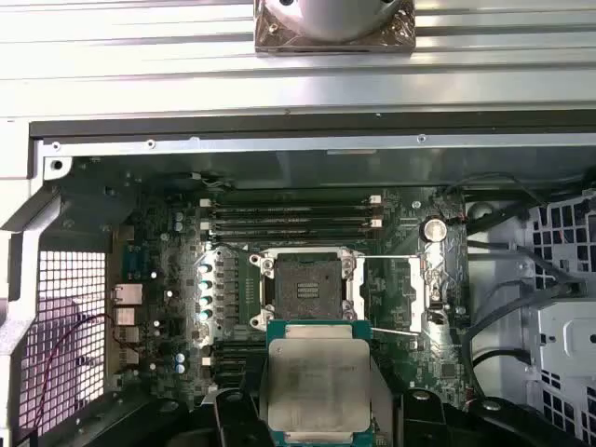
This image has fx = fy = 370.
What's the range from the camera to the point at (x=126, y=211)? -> Approximately 28.4 centimeters.
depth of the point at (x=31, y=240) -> Approximately 20.3 centimeters.
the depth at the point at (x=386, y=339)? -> Approximately 32.4 centimeters.
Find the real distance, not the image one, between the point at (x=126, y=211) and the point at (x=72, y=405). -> Approximately 14.1 centimeters.
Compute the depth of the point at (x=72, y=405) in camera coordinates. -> Approximately 25.2 centimeters.
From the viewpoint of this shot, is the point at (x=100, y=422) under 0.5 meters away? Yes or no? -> Yes.
